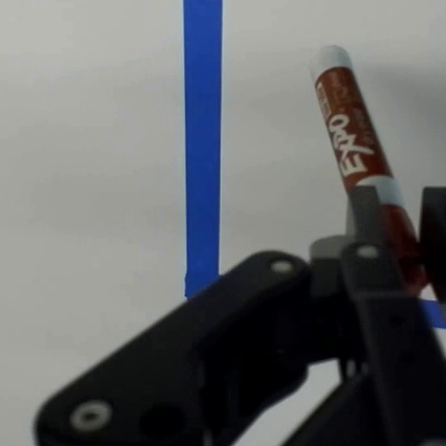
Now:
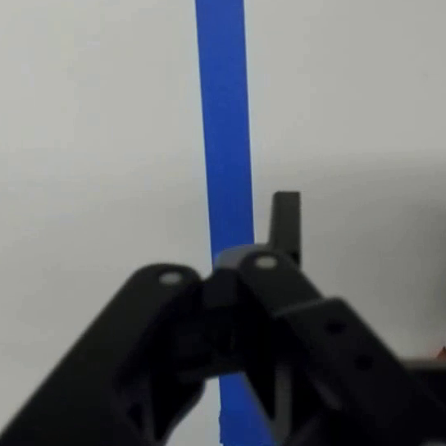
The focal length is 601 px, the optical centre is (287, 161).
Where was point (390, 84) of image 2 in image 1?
[336, 29]
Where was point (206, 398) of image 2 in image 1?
[173, 261]
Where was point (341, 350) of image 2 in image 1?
on the gripper
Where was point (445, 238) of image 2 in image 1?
hidden
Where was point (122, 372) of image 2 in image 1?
on the gripper
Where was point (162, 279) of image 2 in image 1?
on the gripper
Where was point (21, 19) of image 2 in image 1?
out of view
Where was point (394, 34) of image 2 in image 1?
out of view
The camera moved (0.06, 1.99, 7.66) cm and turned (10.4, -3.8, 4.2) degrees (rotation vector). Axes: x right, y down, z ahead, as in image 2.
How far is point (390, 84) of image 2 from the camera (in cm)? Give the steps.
Same point in image 1: (336, 29)
Lens distortion: small
Corrected for the turn = (336, 29) rotated by (-10.4, 3.8, -4.2) degrees = (369, 135)
Disparity in y = 135 − 84 = 51 px
Pixels from centre = 135 − 161 = -26 px
Depth = (focal length × move down − pixels from centre × move ahead) ÷ disparity = (601 × 1.99 − (-26) × 7.66) ÷ 51 = (1195.99 − (-199.16)) ÷ 51 = 1395.15 ÷ 51 = 27.4 cm
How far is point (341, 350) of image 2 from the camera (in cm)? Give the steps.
Same point in image 1: it moves with the camera, so can't triangulate
Depth ≈ 9.0 cm
